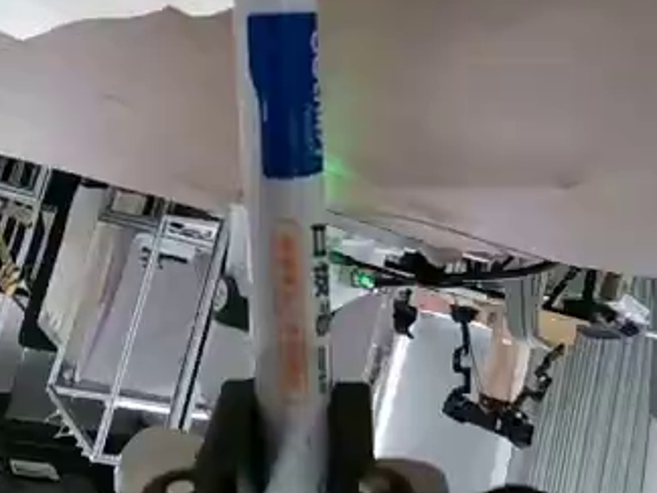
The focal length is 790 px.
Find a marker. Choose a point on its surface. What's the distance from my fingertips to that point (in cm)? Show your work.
Where the fingertips would meet: pixel (302, 412), depth ~ 15.6 cm
Marker: pixel (282, 138), depth ~ 12.6 cm
Ahead = object depth - fingertip depth = 12.6 - 15.6 = -3.0 cm
Right of the fingertips ~ -0.1 cm
Down from the fingertips ~ -5.4 cm
Total distance = sqrt(ahead**2 + right**2 + down**2) = sqrt((-3.0)**2 + (-0.1)**2 + (-5.4)**2) = 6.2 cm
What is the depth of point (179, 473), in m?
0.112
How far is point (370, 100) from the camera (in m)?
0.329
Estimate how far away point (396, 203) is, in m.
0.632
